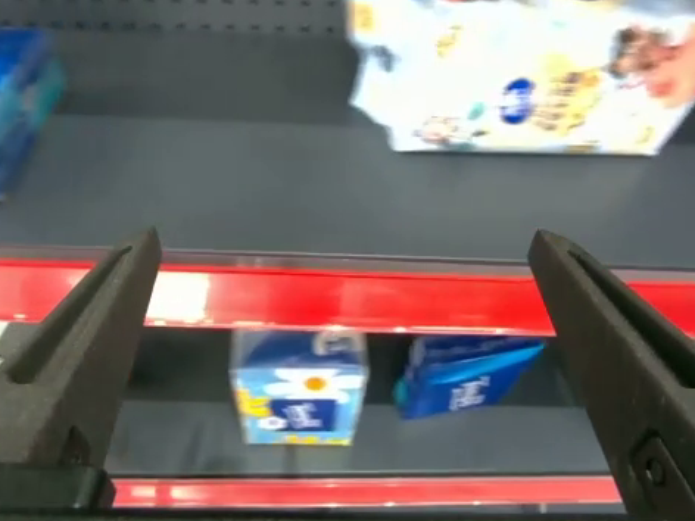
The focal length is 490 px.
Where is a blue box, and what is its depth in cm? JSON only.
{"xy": [299, 370], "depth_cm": 49.6}
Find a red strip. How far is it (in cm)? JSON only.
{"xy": [583, 489], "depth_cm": 64.0}
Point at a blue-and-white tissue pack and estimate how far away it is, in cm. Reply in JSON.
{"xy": [499, 74], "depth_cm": 32.2}
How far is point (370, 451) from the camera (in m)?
0.65
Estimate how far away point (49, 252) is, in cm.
29.6
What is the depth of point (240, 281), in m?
0.29
